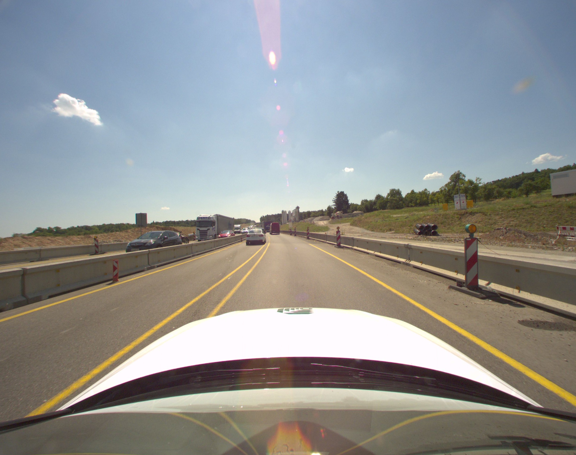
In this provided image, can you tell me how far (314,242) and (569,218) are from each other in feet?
89.3

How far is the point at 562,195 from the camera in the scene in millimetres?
27083

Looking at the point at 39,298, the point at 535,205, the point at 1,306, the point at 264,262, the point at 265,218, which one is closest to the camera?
the point at 1,306

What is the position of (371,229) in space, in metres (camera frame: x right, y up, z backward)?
(16.87, -0.68, -45.70)

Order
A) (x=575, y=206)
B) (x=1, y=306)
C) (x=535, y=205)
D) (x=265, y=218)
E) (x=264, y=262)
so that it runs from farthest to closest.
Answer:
(x=265, y=218)
(x=535, y=205)
(x=575, y=206)
(x=264, y=262)
(x=1, y=306)

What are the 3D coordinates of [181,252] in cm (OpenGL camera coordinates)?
(-594, -140, -1164)

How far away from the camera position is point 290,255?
11842mm

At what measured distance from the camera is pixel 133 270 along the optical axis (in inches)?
309

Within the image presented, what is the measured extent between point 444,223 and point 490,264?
111 ft

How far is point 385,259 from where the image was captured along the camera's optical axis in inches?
370

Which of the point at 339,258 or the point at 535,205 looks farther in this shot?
the point at 535,205

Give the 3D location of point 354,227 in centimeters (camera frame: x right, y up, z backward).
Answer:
(1555, -36, -5363)

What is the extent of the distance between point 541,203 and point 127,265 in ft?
136

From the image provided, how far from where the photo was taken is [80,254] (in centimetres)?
1634

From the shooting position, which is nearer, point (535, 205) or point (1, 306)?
point (1, 306)

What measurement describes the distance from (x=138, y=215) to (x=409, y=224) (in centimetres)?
4063

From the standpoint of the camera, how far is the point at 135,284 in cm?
633

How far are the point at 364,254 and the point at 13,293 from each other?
11.8 m

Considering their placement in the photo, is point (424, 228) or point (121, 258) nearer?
point (121, 258)

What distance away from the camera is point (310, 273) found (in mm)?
7124

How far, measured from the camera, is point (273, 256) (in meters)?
11.9

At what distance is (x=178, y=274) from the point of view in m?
7.59

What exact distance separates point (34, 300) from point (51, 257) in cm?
1423
